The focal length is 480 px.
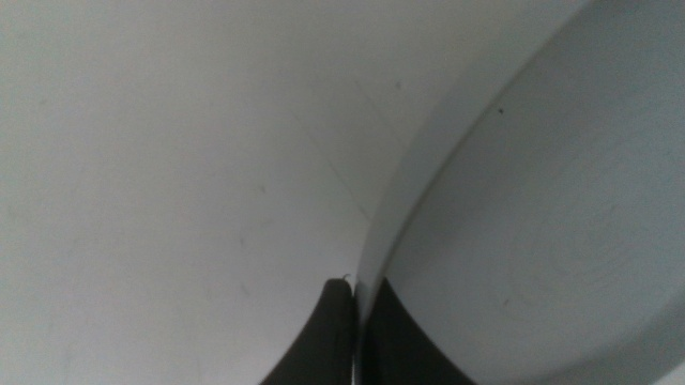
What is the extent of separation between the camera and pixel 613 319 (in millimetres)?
165

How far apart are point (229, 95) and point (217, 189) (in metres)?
0.031

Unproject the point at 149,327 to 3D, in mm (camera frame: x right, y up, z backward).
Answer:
(-66, -47, -168)

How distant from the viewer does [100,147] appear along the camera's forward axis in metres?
0.148

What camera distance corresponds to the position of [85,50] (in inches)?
5.51

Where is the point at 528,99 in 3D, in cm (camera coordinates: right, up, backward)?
(4.2, 2.1, -10.9)

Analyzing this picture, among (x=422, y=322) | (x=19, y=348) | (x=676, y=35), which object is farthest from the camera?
(x=19, y=348)

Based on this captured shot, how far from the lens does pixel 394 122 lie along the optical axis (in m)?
0.169

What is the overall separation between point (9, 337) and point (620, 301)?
20.0 cm

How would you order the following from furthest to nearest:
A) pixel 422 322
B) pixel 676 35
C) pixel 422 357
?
pixel 422 322, pixel 676 35, pixel 422 357

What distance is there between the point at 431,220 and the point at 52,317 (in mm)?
128

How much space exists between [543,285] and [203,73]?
4.72 inches

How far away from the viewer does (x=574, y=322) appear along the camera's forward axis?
0.160 meters

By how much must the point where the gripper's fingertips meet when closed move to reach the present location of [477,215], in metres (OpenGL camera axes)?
(0.030, 0.025, -0.002)

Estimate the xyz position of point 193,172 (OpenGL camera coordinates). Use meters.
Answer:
(-0.048, 0.006, -0.156)

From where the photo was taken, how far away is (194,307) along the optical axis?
169mm

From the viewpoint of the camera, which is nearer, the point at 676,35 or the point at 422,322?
the point at 676,35

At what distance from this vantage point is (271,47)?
151mm

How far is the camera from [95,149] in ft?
0.485

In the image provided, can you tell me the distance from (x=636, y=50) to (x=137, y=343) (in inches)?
6.73

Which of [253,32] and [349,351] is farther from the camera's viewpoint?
[253,32]

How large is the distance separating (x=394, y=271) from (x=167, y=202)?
0.079 meters

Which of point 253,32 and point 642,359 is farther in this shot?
point 642,359

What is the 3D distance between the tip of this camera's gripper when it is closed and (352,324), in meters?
0.015

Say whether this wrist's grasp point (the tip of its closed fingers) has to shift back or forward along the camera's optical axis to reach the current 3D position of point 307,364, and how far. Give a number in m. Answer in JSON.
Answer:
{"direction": "back", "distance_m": 0.040}

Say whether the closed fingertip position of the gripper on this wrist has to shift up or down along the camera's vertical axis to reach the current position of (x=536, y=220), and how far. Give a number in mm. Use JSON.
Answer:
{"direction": "up", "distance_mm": 24}

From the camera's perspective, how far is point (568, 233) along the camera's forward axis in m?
0.133
